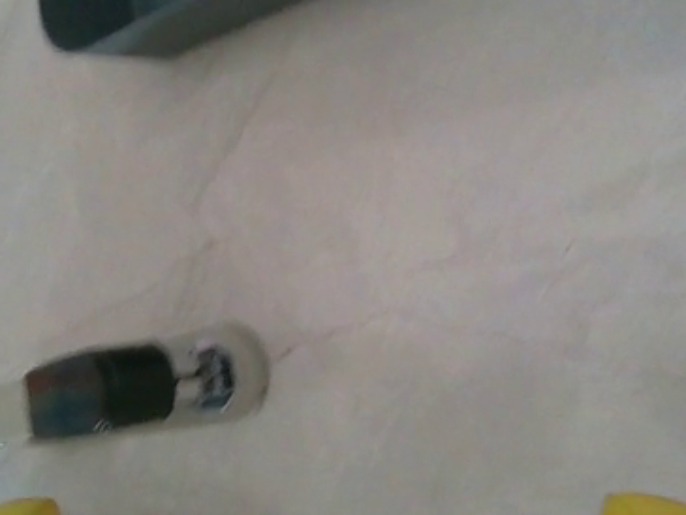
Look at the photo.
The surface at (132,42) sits 271mm from the camera.
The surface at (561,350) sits 205mm from the camera.
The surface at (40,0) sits 279mm from the camera.
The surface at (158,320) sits 301mm from the camera.
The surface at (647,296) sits 192mm from the camera.
